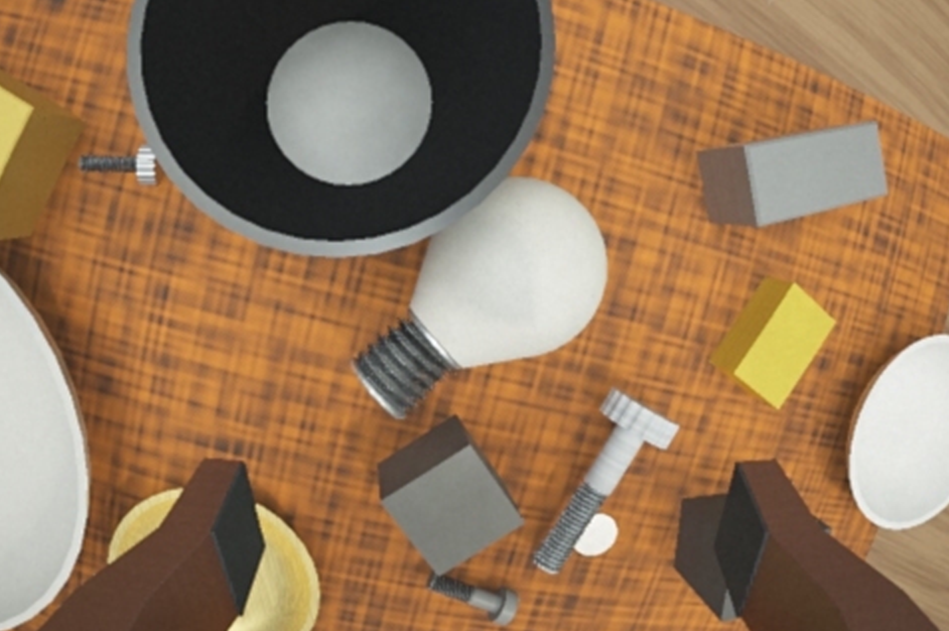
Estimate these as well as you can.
- Does the end effector need a leftward or rightward shift to align with the bolt at (128, 165)?
- Left.
- How far does the hand have to reach forward to get level with the bolt at (128, 165)?
- 11.5 cm.
- Determine whether the bolt at (477, 596) is within 7.9 cm of the end-effector fingertips.
- No.
- How far is the coin at (598, 536) beyond where the jaws currently end, along the gripper axis?
- 10.4 cm.
- Required end-effector translation to the bulb at (491, 292)?
- Right: 0.0 cm, then up: 0.8 cm, then forward: 8.1 cm.
- Does the bolt at (604, 473) lie closer than 10 cm to the tips of the claw?
- No.
- What lateral and vertical jog brings the TCP onto the line toward the cup at (340, 48)?
- Left: 5.1 cm, then up: 6.9 cm.
- The coin at (598, 536) is the target. How far do I shift sideways and vertically to align?
- Right: 4.3 cm, then down: 11.3 cm.
